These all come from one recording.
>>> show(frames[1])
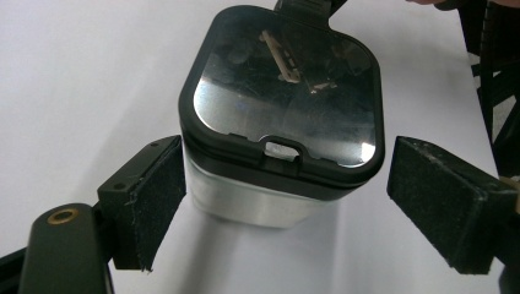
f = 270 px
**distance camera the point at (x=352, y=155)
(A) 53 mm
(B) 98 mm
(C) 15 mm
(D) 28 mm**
(B) 98 mm

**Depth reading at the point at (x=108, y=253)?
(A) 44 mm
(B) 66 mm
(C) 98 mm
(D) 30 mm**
(B) 66 mm

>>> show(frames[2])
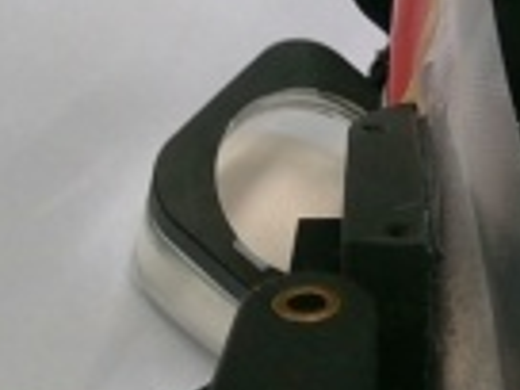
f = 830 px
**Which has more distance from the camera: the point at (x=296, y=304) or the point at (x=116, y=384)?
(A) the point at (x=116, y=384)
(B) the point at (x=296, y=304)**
(A) the point at (x=116, y=384)

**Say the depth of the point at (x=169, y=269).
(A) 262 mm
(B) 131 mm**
(A) 262 mm

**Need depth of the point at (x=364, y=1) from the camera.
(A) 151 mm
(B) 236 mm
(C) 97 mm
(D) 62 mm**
(B) 236 mm

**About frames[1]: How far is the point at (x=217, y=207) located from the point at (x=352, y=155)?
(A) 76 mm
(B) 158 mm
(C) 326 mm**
(A) 76 mm

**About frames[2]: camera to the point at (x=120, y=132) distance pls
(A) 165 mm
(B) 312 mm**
(B) 312 mm

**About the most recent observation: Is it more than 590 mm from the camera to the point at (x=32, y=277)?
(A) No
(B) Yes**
(A) No

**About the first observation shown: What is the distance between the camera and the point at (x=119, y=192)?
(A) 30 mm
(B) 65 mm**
(B) 65 mm

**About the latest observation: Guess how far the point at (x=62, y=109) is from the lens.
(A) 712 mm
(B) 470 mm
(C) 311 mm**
(C) 311 mm

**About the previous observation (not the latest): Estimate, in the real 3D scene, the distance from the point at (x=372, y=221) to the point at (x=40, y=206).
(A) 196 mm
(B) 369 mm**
(A) 196 mm

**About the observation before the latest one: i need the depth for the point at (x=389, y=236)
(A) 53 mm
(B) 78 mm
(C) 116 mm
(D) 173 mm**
(D) 173 mm

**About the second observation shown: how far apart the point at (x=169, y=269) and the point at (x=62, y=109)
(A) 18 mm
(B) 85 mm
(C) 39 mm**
(B) 85 mm

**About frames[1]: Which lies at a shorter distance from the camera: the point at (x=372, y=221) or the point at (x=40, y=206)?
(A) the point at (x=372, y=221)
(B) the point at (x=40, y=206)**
(B) the point at (x=40, y=206)

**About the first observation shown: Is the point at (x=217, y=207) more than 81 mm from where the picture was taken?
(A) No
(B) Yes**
(B) Yes

